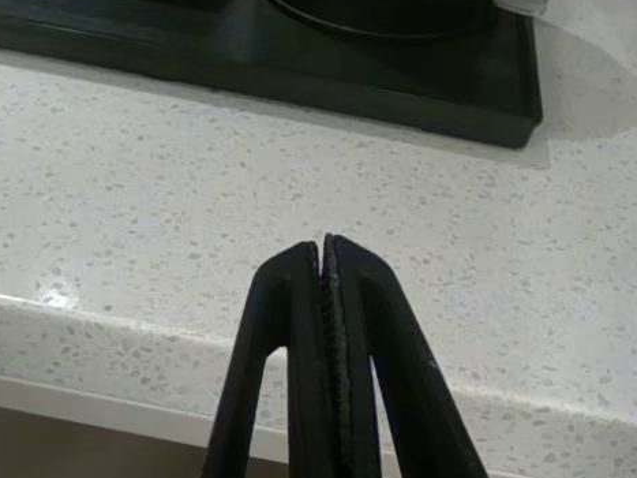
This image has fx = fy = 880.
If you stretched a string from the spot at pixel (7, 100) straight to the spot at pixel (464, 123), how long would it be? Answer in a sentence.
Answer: My estimate is 20.4 centimetres.
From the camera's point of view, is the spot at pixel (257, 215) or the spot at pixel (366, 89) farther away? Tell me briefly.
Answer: Probably the spot at pixel (366, 89).
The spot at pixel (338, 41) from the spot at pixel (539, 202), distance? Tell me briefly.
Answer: Approximately 14.2 centimetres.
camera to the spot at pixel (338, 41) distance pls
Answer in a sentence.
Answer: The spot at pixel (338, 41) sits about 46.0 centimetres away.
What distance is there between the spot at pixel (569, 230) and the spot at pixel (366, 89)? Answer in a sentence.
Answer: They're about 10.9 centimetres apart.
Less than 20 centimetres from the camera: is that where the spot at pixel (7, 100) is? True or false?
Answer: False
